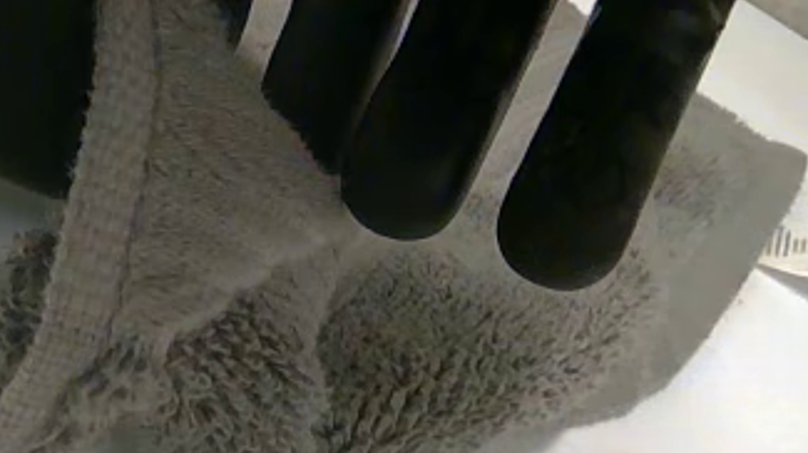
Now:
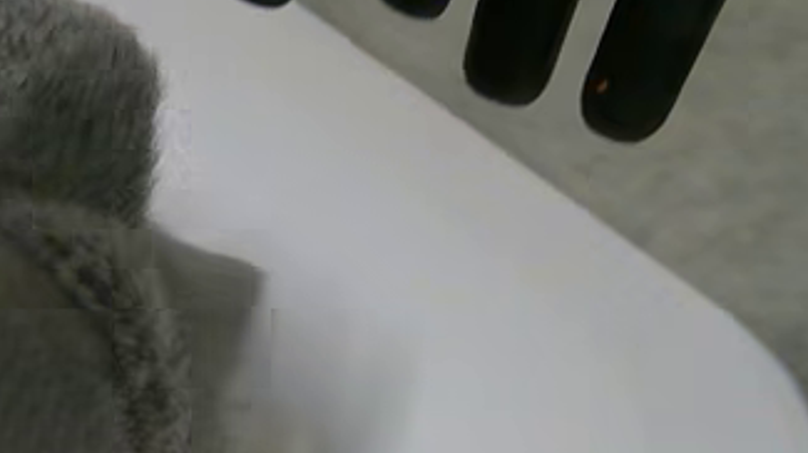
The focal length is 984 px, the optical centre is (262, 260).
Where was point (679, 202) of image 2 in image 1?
out of view
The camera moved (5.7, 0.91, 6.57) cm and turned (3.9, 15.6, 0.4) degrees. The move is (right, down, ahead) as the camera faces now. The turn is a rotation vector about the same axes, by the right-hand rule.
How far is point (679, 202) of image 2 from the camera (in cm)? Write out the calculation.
Same point in image 1: out of view, so can't triangulate
Estimated depth ≈ 57.1 cm
